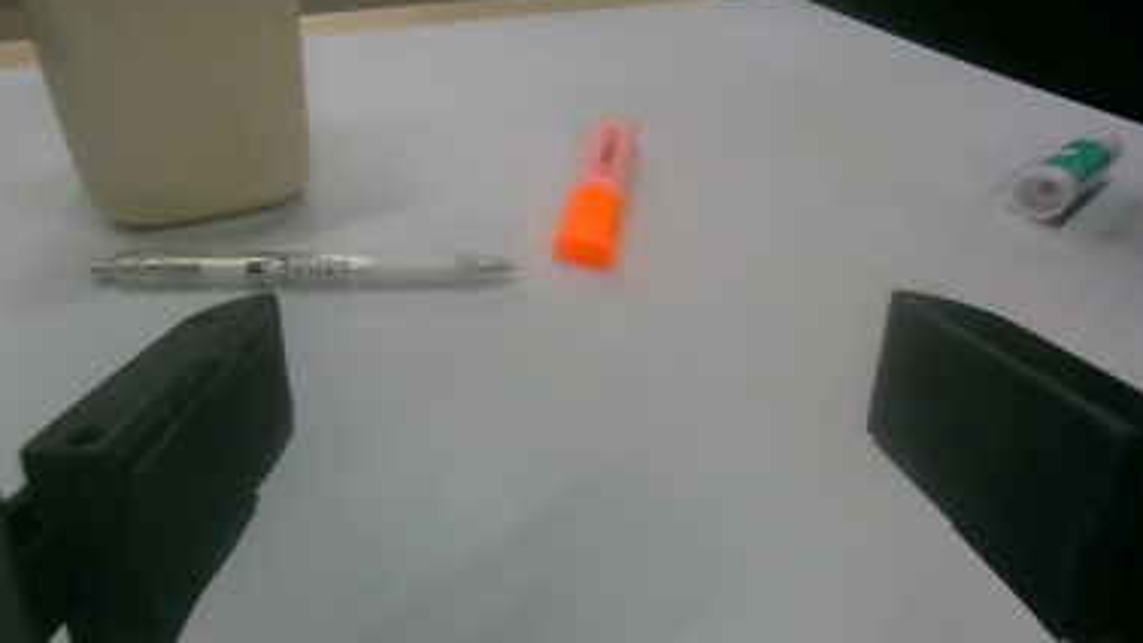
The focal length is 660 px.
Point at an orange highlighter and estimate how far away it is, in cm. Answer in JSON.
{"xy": [598, 195], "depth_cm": 28.4}
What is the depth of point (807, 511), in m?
0.190
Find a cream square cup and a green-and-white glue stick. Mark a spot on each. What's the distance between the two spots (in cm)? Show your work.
Cream square cup: at (165, 59), depth ≈ 21.3 cm
Green-and-white glue stick: at (1065, 174), depth ≈ 32.9 cm
Difference across the image ≈ 39.2 cm
Depth difference = 32.9 − 21.3 = 11.6 cm
Distance = √(difference across the image² + depth difference²) = √(39.2² + 11.6²) = 40.9 cm
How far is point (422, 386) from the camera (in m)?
0.209
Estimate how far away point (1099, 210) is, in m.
0.358
